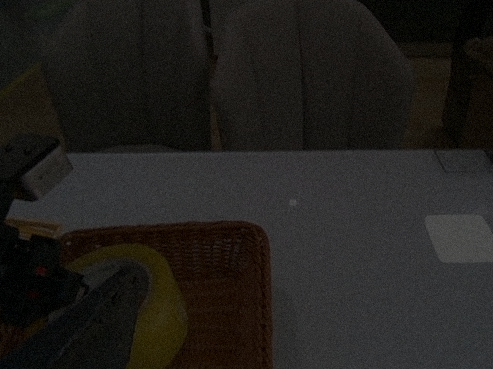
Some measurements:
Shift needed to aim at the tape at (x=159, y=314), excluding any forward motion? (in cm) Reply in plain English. 11.6 centimetres left and 21.3 centimetres down to line up with the tape at (x=159, y=314).
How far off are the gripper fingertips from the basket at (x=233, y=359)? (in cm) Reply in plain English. It measures 38.2 centimetres.
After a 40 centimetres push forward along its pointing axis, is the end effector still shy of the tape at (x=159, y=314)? Nope
